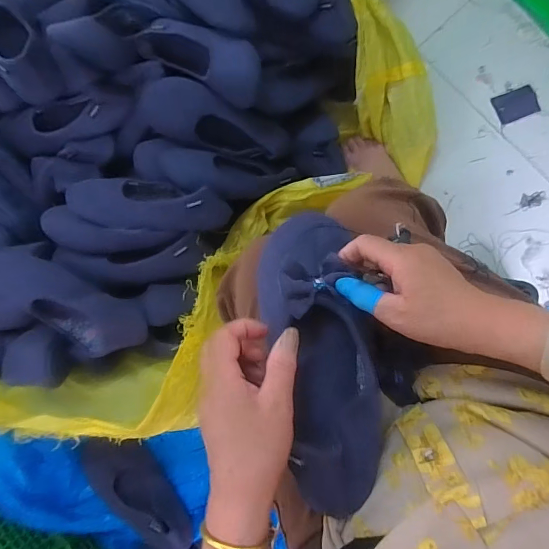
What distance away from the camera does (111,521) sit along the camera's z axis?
0.730m

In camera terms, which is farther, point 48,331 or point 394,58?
point 394,58

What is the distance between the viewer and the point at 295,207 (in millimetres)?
736

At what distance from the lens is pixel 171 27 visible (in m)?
0.673

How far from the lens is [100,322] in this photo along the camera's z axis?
631 millimetres

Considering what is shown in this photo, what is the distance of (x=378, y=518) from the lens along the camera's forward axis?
0.311 metres

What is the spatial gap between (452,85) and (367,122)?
0.214m

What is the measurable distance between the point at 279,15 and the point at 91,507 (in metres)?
0.914

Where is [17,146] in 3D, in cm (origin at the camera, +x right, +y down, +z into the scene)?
(-45.1, -22.5, 72.8)

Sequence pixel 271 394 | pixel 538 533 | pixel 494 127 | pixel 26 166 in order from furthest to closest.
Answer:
pixel 494 127, pixel 26 166, pixel 271 394, pixel 538 533

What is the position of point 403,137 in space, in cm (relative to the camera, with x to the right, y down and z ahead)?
(25.4, -26.8, 77.9)

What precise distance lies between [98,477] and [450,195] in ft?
2.862

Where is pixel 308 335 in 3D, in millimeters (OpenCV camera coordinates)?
(31, 56, 362)

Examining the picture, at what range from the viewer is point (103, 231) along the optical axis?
666mm

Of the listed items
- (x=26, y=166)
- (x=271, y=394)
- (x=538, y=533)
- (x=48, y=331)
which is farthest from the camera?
(x=26, y=166)

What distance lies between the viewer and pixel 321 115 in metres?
0.811

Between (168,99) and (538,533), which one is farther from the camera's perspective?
(168,99)

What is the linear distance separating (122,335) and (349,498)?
0.450m

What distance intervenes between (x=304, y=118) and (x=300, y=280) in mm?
561

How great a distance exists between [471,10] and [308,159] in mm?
487

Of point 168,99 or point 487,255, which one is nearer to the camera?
point 168,99

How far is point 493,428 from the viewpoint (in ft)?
1.008

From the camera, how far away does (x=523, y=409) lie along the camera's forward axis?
31.2cm
